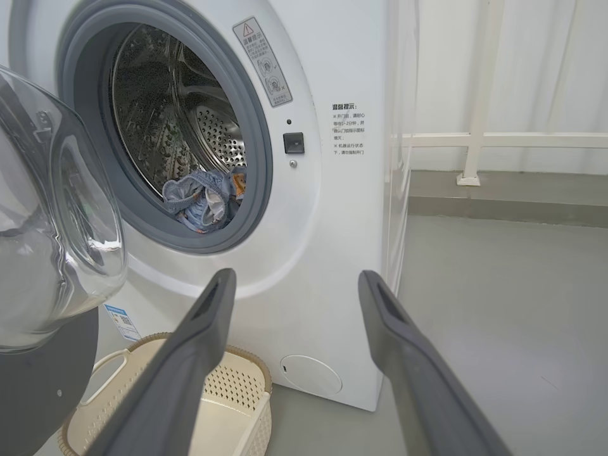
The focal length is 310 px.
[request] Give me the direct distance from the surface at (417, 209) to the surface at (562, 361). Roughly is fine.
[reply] Roughly 65 cm.
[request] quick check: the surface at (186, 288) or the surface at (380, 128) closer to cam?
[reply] The surface at (380, 128).
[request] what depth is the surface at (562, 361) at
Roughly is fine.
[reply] Roughly 58 cm.
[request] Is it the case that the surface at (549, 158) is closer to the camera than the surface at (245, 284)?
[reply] No.
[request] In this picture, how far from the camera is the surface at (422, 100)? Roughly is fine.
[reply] Roughly 114 cm.
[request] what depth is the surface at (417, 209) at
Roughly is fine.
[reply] Roughly 114 cm.
